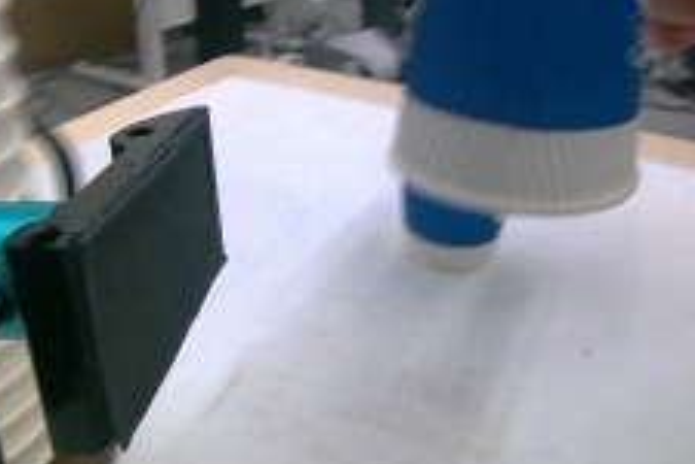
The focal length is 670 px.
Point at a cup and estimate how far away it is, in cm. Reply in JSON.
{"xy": [523, 32], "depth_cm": 17.8}
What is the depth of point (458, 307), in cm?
36.3
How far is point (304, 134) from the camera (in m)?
0.556
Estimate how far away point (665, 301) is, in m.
0.382
